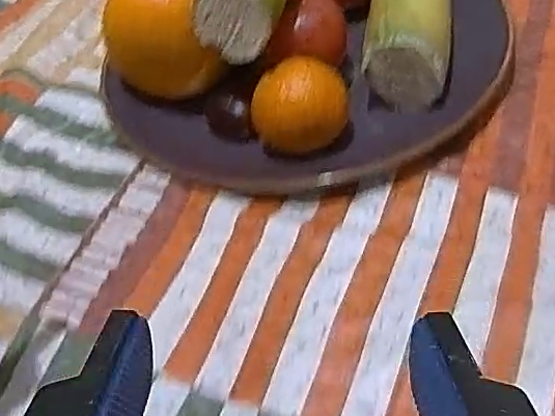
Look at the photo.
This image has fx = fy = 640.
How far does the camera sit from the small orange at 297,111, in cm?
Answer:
23.6
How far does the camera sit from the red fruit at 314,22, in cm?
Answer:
25.6
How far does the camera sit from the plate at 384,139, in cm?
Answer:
24.3
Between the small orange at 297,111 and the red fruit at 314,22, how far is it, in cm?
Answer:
4.4
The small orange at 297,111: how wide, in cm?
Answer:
3.6
